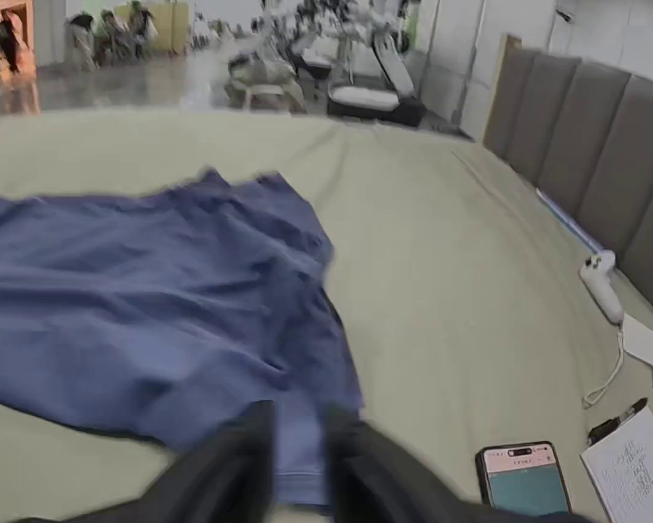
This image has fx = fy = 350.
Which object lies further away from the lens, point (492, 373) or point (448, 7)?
Point (448, 7)
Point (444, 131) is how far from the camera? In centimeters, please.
~311 centimetres
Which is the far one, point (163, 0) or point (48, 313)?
Point (163, 0)
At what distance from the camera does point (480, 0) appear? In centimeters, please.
~246 centimetres
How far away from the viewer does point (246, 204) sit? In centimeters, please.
~37 centimetres
